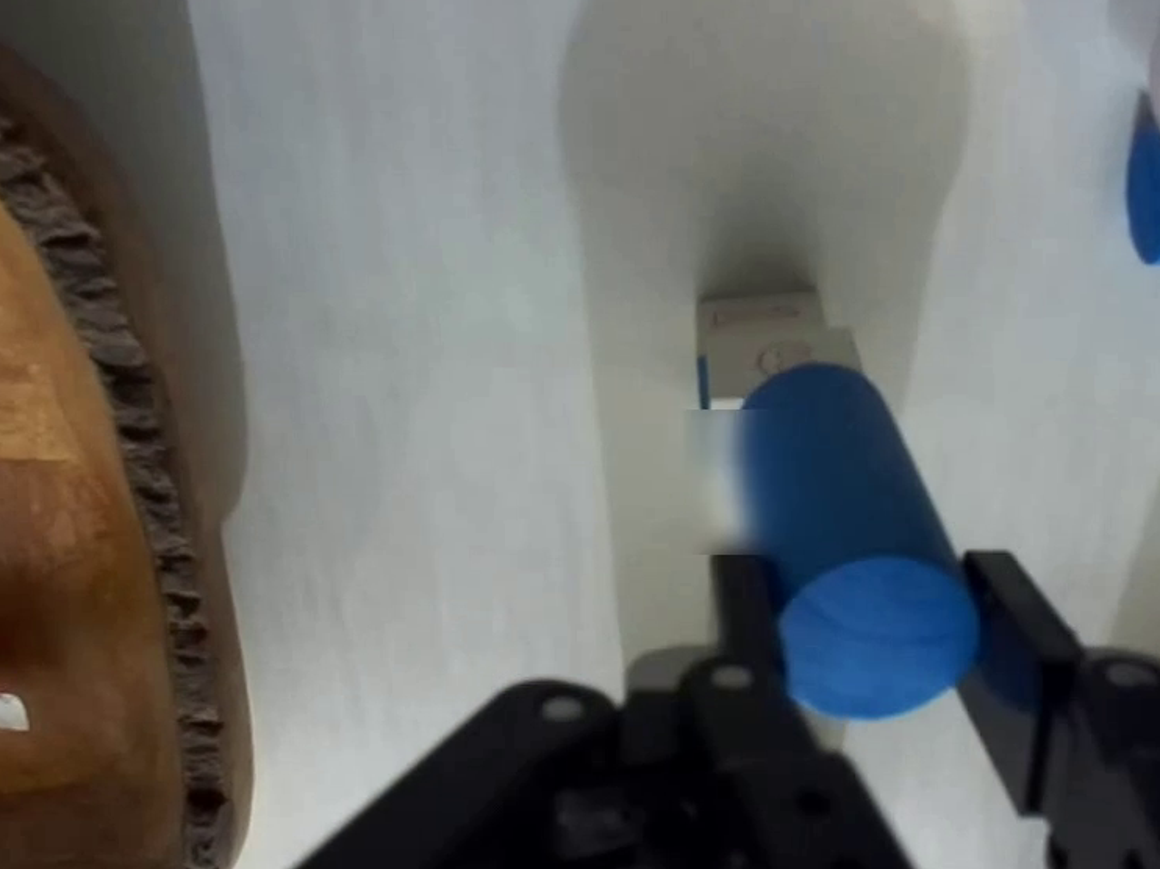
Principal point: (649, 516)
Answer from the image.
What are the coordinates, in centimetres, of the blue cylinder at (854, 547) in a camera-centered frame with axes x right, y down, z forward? 2.8, 0.4, 15.4
